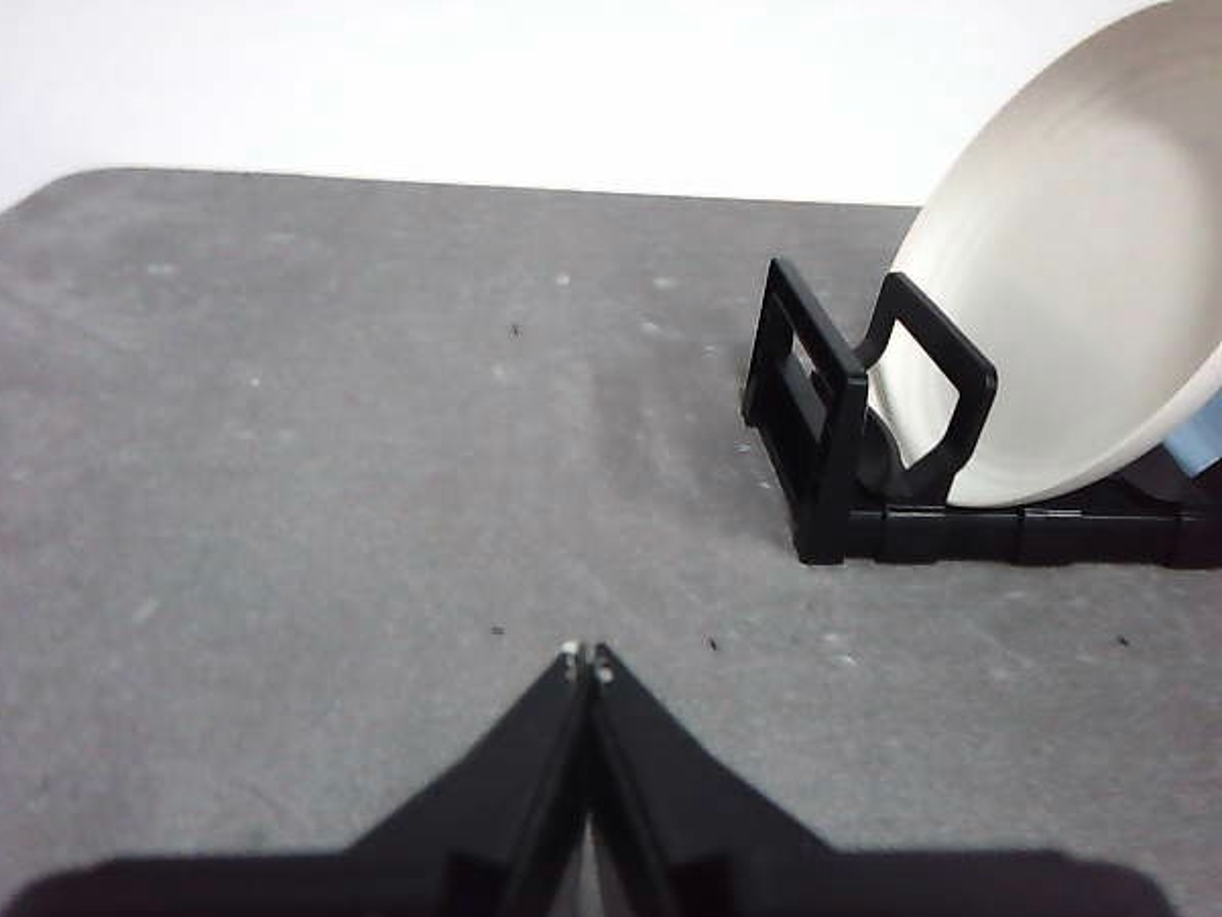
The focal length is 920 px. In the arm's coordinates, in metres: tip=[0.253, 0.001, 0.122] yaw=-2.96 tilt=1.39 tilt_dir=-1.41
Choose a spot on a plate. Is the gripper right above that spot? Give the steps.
Plate: pixel (1066, 242)
Where the gripper would land: below the image
Gap right in the image: about 0.198 m
Gap up in the image: about 0.276 m
Image right, in the arm's axes = (cos(yaw), sin(yaw)) = (cos(-2.96), sin(-2.96)) = (-0.984, -0.181)
Image up, in the arm's axes = (-sin(yaw), cos(yaw)) = (0.181, -0.984)
Move = gap right * image right + gap up * image up = 0.198 * (-0.984, -0.181) + 0.276 * (0.181, -0.984) = (-0.145, -0.307) m
New position = tip + move = (0.253, 0.001) + (-0.145, -0.307) = (0.108, -0.306) m
Length of the move = sqrt((-0.145)^2 + (-0.307)^2) = 0.340 m
Lined up (within 0.02 m)? 0.340 >= 0.02, so no
